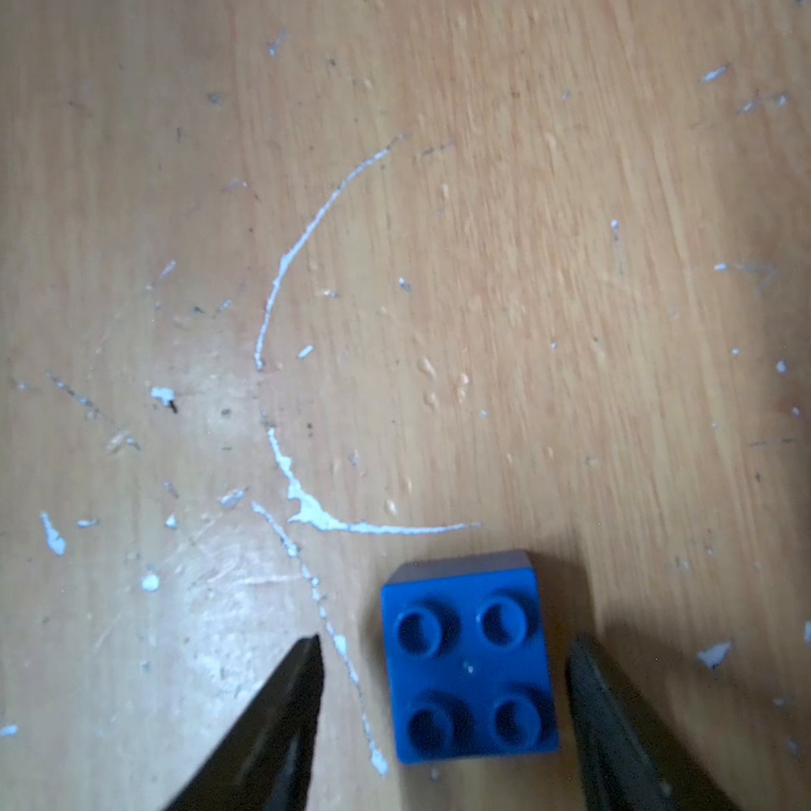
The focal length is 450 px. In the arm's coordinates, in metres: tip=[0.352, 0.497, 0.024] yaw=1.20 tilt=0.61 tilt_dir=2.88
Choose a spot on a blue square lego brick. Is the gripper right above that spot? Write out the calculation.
Blue square lego brick: at (467, 674)
Where the gripper would land: (435, 661)
Gap right in the picture ≈ 0.006 m
Gap up in the picture ≈ 0.000 m
Picture right, in the arm's axes = (cos(yaw), sin(yaw)) = (cos(1.20), sin(1.20)) = (0.362, 0.932)
Picture up, in the arm's axes = (-sin(yaw), cos(yaw)) = (-0.932, 0.362)
Move = gap right * picture right + gap up * picture up = 0.006 * (0.362, 0.932) + 0.000 * (-0.932, 0.362) = (0.002, 0.006) m
Target = tip + move = (0.352, 0.497) + (0.002, 0.006) = (0.354, 0.503) m
Distance to move = sqrt(0.002^2 + 0.006^2) = 0.006 m
Lined up (within 0.02 m)? 0.006 < 0.02, so yes
